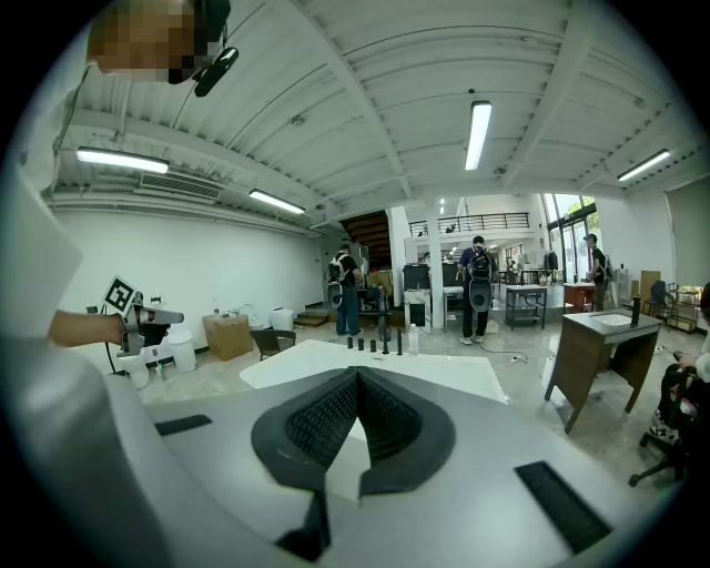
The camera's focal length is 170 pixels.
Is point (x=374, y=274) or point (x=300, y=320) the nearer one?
point (x=374, y=274)
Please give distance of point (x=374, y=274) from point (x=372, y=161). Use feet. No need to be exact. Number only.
7
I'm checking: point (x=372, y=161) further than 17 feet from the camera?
no
